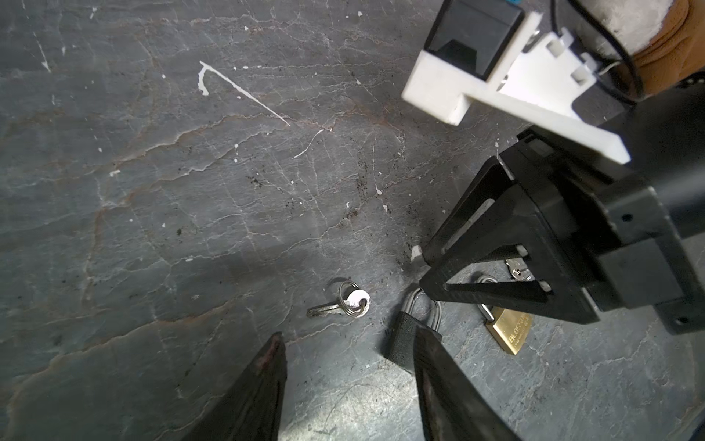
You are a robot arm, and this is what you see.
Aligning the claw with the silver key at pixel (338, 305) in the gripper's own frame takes 0.7 cm left and 3.2 cm down.
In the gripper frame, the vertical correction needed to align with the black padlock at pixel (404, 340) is 4.9 cm down.
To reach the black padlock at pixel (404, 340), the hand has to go right.
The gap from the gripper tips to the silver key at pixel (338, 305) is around 6.1 cm.
